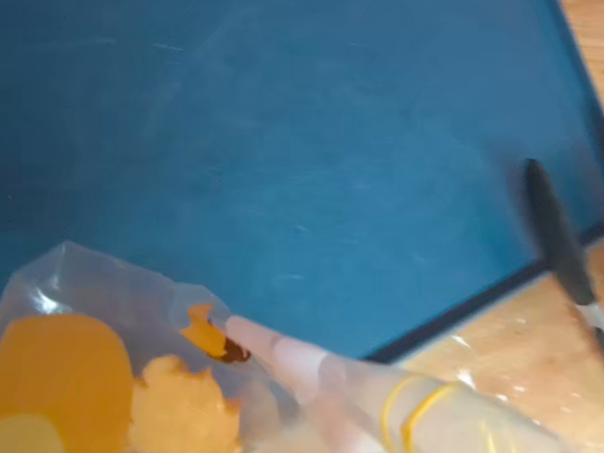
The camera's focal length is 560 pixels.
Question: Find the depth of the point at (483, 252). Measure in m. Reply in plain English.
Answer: Close to 0.337 m.

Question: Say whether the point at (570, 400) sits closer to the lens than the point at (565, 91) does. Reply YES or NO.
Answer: YES.

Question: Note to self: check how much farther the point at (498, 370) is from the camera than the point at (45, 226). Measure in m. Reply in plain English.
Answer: Close to 0.046 m.

